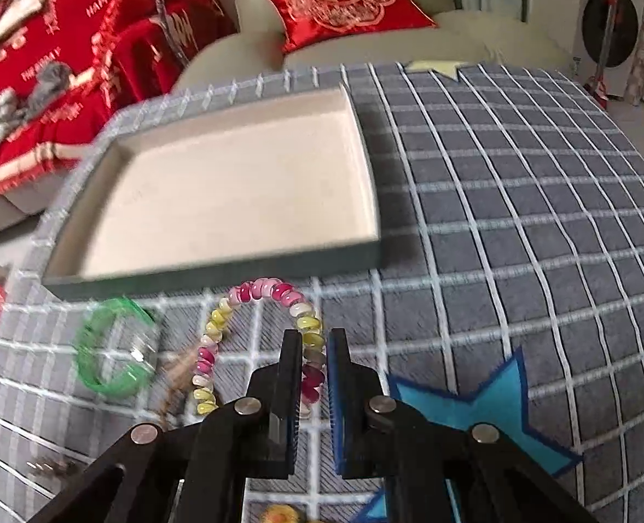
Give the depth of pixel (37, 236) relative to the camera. 311 millimetres
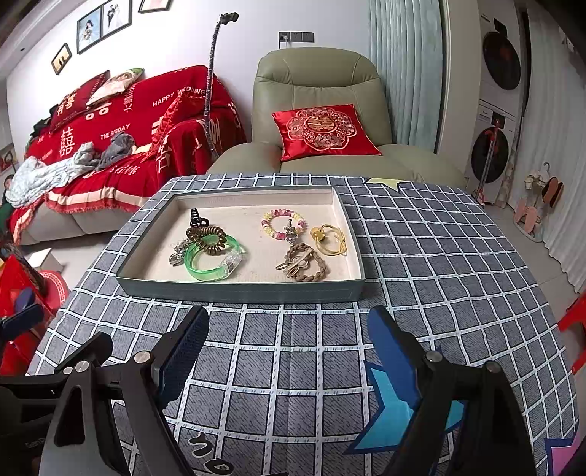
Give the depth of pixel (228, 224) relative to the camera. 359 millimetres
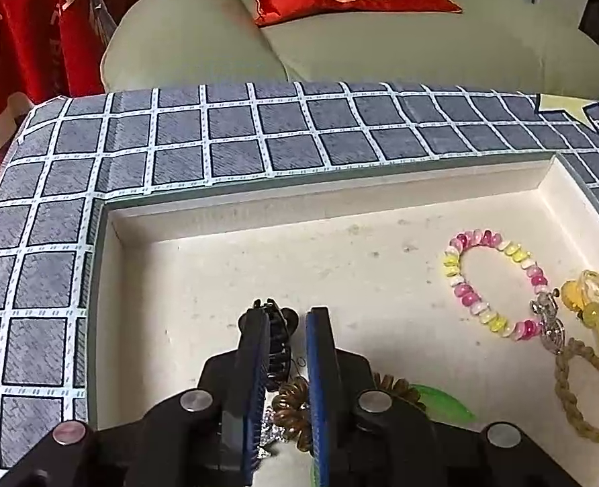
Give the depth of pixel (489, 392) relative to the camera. 177 millimetres
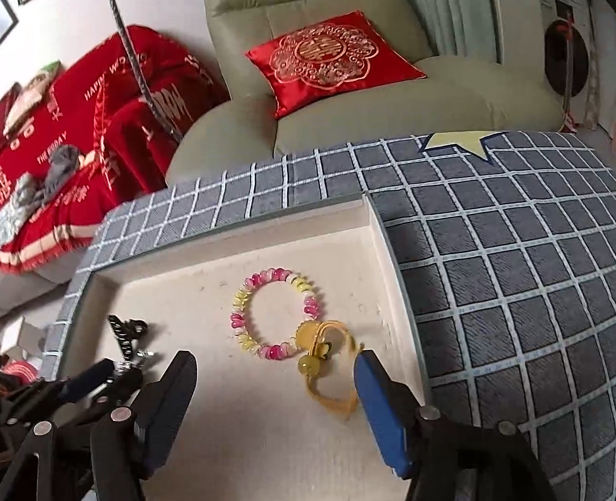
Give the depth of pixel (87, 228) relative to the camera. 830 millimetres
